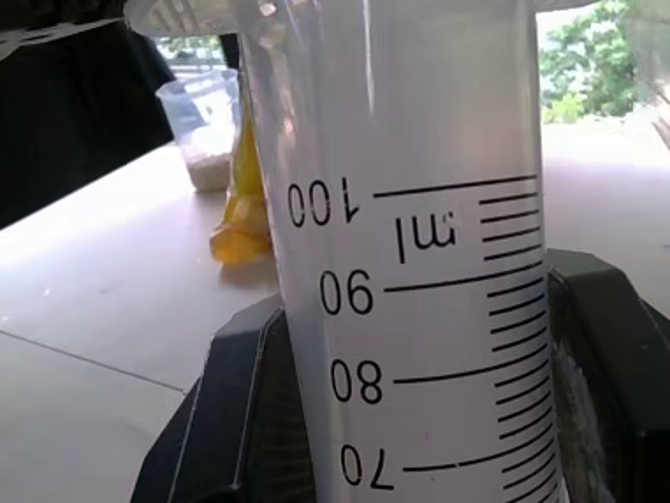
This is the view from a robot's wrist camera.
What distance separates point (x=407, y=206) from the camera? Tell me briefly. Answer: From the viewpoint of this photo, point (x=407, y=206) is 7.5cm away.
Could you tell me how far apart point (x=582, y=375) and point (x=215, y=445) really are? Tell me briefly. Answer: The distance from point (x=582, y=375) to point (x=215, y=445) is 3.9cm.
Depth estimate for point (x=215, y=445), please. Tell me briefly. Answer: The range from the camera to point (x=215, y=445) is 6.7cm.
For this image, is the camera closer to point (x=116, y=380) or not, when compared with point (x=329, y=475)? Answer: no
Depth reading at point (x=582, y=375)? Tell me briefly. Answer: Point (x=582, y=375) appears at a camera distance of 7.4cm.
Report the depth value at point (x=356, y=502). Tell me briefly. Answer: Looking through the camera, point (x=356, y=502) is about 8.4cm away.
